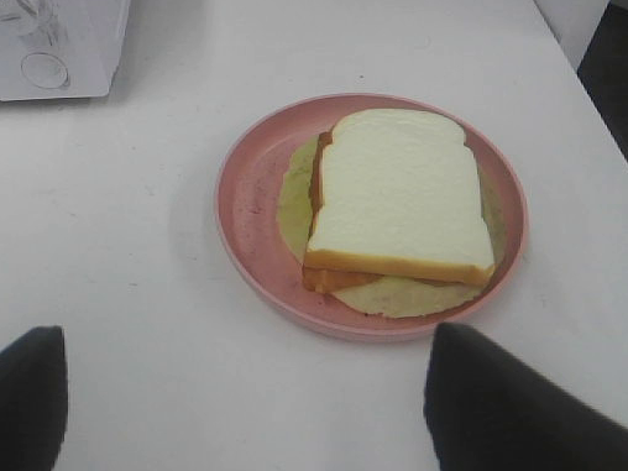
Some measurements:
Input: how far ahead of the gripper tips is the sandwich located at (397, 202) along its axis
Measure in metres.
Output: 0.261 metres
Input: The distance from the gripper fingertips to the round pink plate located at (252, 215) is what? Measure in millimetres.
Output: 324 millimetres
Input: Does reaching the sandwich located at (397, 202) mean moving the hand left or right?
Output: right
